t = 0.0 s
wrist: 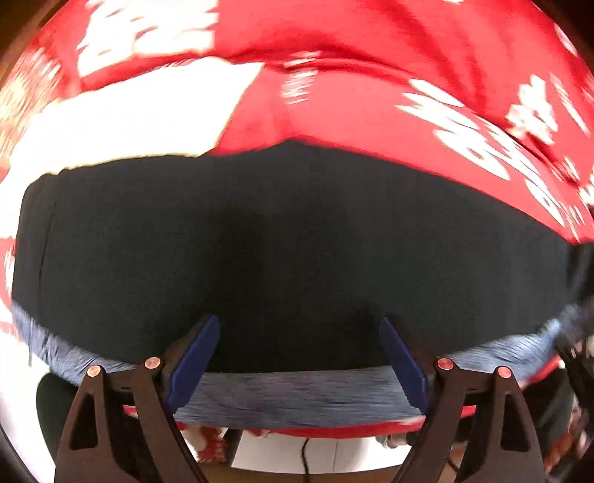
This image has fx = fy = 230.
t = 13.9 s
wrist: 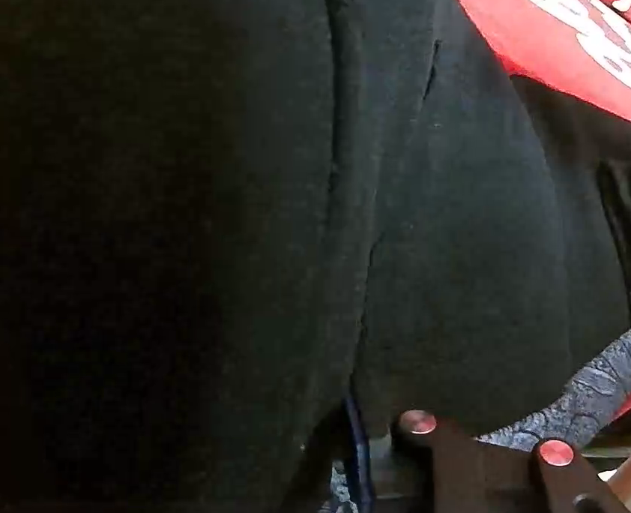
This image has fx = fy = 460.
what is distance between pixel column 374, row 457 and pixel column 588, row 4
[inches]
~26.3 in
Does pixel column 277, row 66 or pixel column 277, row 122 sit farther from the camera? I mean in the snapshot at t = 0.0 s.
I think pixel column 277, row 66.
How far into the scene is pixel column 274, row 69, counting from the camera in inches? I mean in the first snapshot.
About 11.7 in.
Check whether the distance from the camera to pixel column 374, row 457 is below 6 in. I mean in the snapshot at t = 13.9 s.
yes
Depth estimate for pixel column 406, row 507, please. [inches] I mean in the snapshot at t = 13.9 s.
2.7 in.
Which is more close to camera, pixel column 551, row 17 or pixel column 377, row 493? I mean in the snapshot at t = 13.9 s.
Pixel column 377, row 493, by the look of it.
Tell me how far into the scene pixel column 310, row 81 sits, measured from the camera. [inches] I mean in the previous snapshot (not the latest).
Estimated at 11.1 in.
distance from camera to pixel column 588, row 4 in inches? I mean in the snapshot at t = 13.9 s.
It's about 19.2 in away.
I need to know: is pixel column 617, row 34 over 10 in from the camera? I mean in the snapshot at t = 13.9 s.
yes
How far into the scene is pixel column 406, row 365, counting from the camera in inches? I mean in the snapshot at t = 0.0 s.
Depth: 3.1 in.
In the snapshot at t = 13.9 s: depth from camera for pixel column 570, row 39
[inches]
Estimated at 14.5 in.
